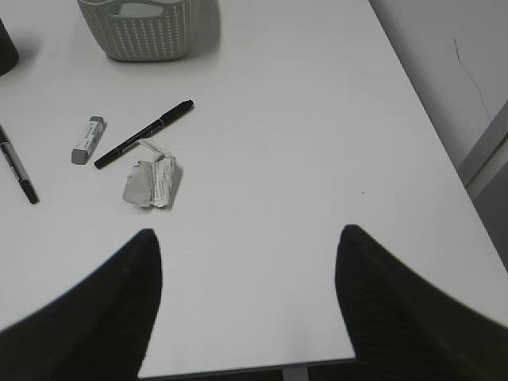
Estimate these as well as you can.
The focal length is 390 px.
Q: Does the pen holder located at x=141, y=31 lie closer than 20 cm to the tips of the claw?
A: no
